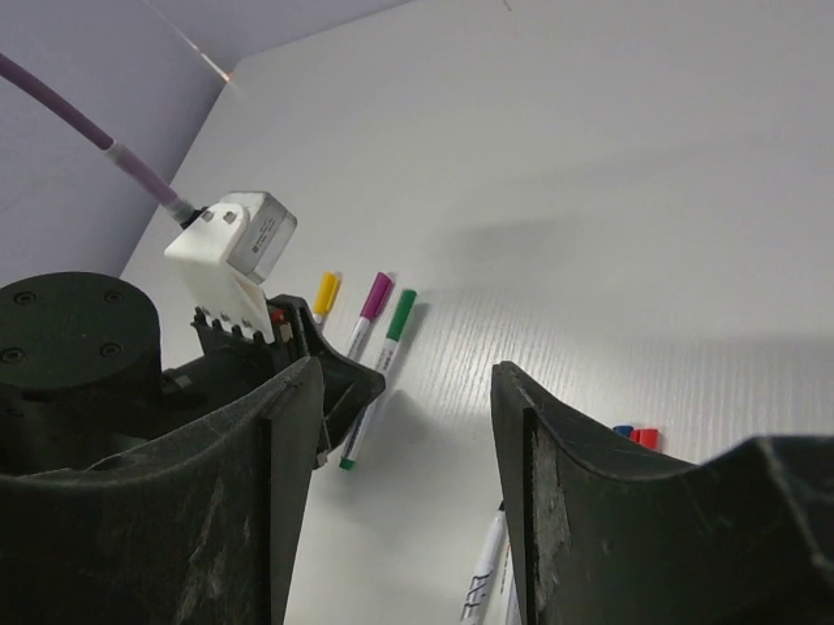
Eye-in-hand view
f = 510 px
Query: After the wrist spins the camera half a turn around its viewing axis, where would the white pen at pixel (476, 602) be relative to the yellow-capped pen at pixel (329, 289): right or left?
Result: left
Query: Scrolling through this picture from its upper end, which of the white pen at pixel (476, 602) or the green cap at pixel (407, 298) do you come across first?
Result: the green cap
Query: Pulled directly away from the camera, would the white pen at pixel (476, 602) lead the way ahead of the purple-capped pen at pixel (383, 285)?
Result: no
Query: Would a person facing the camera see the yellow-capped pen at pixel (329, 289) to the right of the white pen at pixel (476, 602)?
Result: yes
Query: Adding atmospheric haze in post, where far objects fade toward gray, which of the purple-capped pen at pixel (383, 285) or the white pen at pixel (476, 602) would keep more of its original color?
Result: the white pen
